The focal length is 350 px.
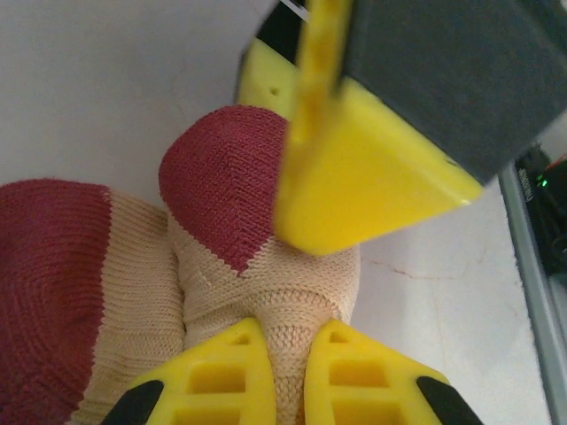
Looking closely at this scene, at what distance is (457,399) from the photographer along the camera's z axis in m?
0.057

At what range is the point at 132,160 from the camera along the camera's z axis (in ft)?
0.430

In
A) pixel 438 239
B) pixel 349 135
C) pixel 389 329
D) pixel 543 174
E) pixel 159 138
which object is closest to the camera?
pixel 349 135

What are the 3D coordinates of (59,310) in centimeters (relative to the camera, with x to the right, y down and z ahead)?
(-6.1, 2.7, 9.4)

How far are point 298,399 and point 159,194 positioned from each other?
0.303 ft

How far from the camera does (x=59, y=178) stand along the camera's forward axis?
114mm

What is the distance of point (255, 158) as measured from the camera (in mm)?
93

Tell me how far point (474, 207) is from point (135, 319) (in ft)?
0.829

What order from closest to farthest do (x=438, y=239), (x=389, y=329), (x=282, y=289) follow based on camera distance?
(x=282, y=289), (x=389, y=329), (x=438, y=239)

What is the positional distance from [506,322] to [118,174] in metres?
0.235

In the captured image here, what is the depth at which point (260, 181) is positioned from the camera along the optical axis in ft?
0.305

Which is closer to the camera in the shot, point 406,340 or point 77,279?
point 77,279

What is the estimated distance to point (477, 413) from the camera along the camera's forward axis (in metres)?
0.168

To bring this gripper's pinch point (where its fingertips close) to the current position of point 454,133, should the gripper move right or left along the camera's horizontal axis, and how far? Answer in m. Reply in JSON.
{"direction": "right", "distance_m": 0.027}

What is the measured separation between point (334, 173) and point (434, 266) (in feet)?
0.550

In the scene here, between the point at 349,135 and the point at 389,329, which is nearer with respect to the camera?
the point at 349,135

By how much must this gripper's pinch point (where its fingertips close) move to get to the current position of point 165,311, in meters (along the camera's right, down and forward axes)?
(-0.037, -0.005, 0.011)

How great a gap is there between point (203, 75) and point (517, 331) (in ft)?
0.795

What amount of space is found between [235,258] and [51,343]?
2.05 inches

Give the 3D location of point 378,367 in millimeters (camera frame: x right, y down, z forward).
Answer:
(18, 30, 67)

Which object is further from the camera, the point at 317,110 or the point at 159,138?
the point at 159,138

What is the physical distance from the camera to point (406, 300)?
17.7cm

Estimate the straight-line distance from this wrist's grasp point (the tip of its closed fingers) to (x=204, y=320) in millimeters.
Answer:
24

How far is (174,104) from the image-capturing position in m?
0.154

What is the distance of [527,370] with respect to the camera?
0.207 metres

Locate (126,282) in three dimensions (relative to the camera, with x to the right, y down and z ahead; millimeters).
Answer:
(-49, 22, 108)

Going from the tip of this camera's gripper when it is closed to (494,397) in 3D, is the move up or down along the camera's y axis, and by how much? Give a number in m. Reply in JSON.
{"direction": "down", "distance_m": 0.062}
